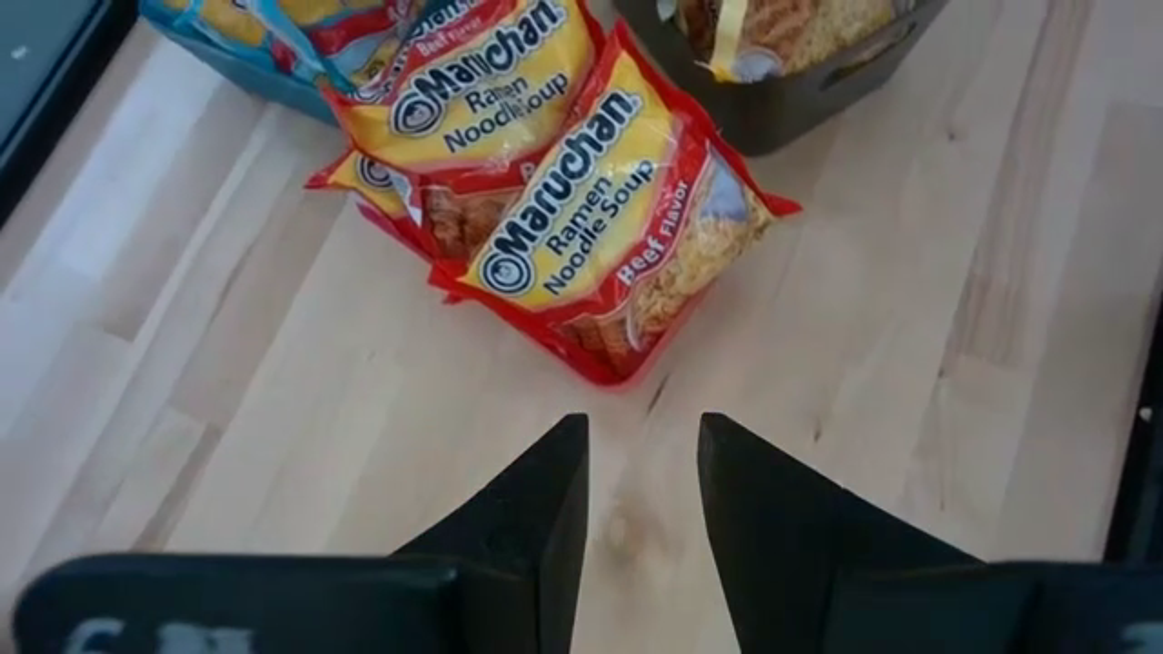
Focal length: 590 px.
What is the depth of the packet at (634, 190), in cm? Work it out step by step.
Actual span ~ 12.7 cm
Edge pixels: (506, 319), (708, 117)
Span in pixels = sqrt((708 - 506)**2 + (319 - 117)**2) = 286 px
Distance = focal length * actual span / span in pixels = 590 * 12.7 / 286 = 26.2 cm
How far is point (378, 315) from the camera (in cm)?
36.8
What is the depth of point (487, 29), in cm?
25.0
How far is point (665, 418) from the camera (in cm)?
33.0
